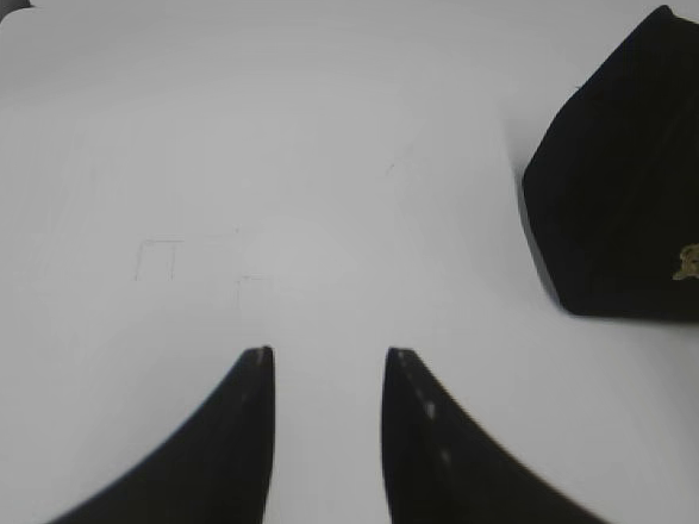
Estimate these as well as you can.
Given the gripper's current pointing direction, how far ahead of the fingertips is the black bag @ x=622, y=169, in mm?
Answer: 222 mm
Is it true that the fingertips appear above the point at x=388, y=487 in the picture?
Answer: yes
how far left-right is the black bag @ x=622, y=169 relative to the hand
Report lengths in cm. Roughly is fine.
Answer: 16 cm to the right
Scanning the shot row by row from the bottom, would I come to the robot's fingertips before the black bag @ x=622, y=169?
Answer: yes
